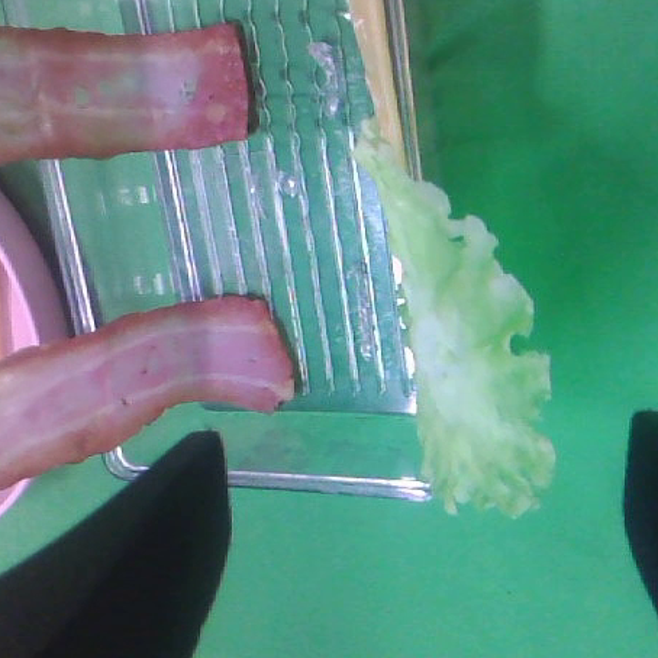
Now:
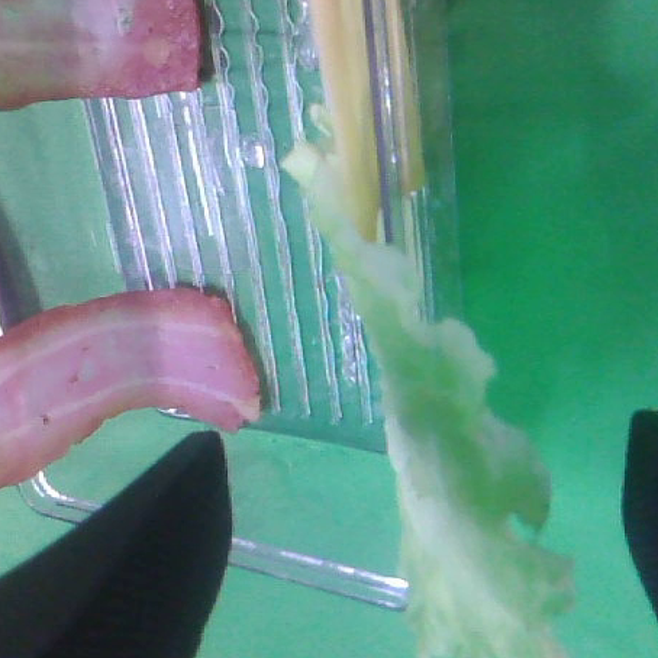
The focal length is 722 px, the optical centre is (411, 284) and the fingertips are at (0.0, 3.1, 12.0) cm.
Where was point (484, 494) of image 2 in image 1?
[493, 331]
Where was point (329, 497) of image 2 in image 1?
[358, 443]
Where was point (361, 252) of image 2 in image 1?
[414, 186]
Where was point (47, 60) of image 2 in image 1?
[130, 122]
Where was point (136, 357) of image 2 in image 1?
[190, 356]
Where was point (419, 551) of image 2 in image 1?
[442, 428]
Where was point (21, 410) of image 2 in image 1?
[108, 392]
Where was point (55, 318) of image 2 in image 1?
[132, 321]
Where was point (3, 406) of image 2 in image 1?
[96, 387]
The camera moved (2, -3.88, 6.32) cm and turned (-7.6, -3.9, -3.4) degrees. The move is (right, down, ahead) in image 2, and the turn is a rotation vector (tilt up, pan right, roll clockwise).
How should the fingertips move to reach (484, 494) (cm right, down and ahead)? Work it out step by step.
In image 1: (493, 331)
Lens distortion: small
Without the rotation = (493, 331) rotated by (7.6, 3.9, 3.4) degrees = (543, 241)
Shift in y = 241 - 494 = -253 px
Pixels from centre = 241 - 284 = -43 px
Depth = (focal length * move down - pixels from centre * move ahead) / shift = (722 * (-3.88) - (-43) * 6.32) / (-253) = (-2801.36 - (-271.76)) / (-253) = -2529.6 / (-253) = 10.0 cm
Right of the camera = (x - centre x) * depth / focal length = (484 - 411) * 10.0 / 722 = 1.0 cm
Down from the camera = (y - centre y) * depth / focal length = (494 - 284) * 10.0 / 722 = 2.9 cm
Offset = (right, down, depth) - fingertips = (1.0, 2.9, 10.0) - (0.0, 3.1, 12.0) = (1.0, -0.2, -2.0) cm
Would closing now pinch that exact spot? yes
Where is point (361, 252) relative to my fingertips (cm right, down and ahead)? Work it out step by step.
In image 1: (414, 186)
Lens distortion: small
Without the rotation = (414, 186) rotated by (7.6, 3.9, 3.4) degrees = (473, 88)
Shift in y = 88 - 252 = -164 px
Pixels from centre = 88 - 284 = -196 px
Depth = (focal length * move down - pixels from centre * move ahead) / shift = (722 * (-3.88) - (-196) * 6.32) / (-164) = (-2801.36 - (-1238.72)) / (-164) = -1562.64 / (-164) = 9.5 cm
Right of the camera = (x - centre x) * depth / focal length = (361 - 411) * 9.5 / 722 = -0.7 cm
Down from the camera = (y - centre y) * depth / focal length = (252 - 284) * 9.5 / 722 = -0.4 cm
Offset = (right, down, depth) - fingertips = (-0.7, -0.4, 9.5) - (0.0, 3.1, 12.0) = (-0.7, -3.5, -2.5) cm
Would closing now pinch that exact spot? no
